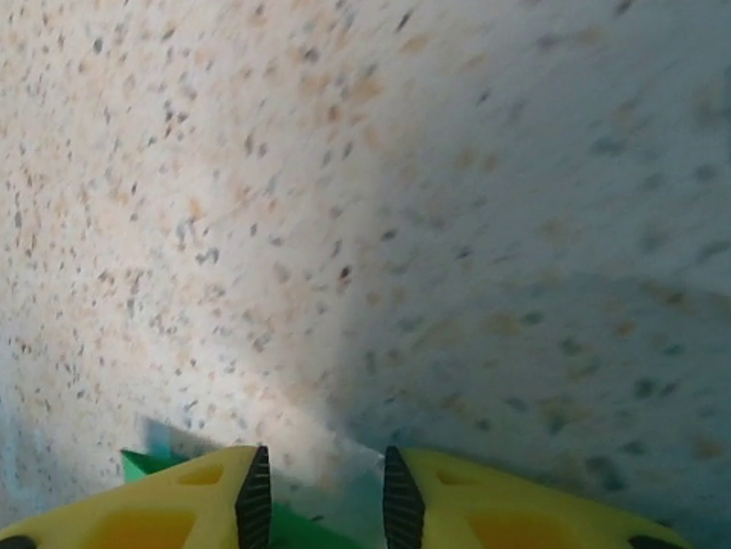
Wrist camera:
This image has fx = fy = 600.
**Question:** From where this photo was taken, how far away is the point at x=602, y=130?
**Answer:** Around 69 mm.

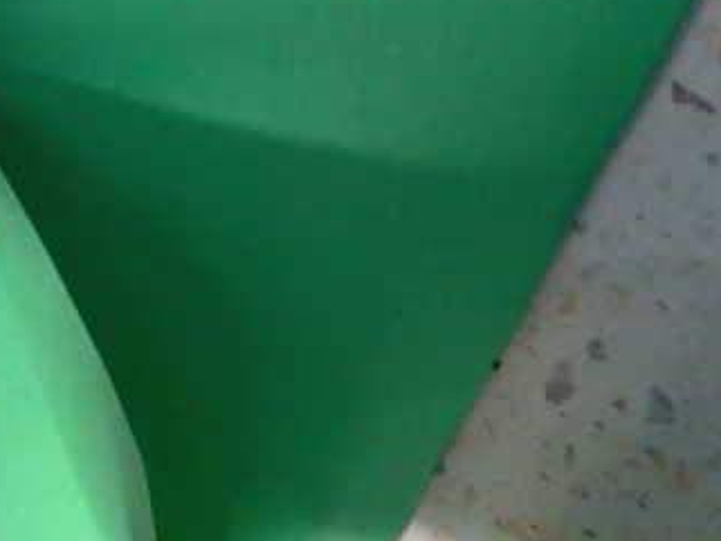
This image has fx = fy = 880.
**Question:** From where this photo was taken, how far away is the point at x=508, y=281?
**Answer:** Around 91 mm.

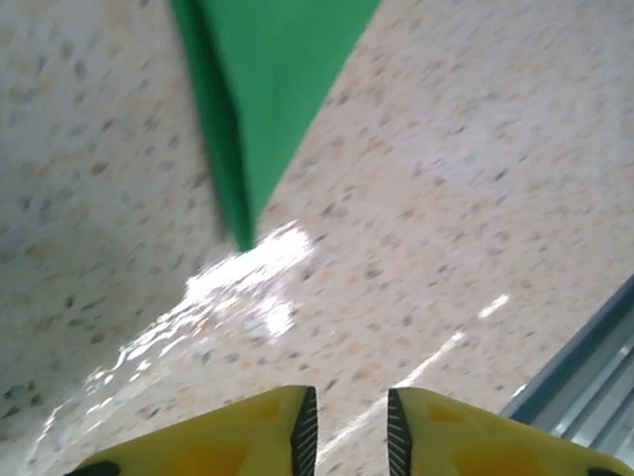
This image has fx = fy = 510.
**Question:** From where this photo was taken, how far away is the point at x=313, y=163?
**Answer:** Around 132 mm.

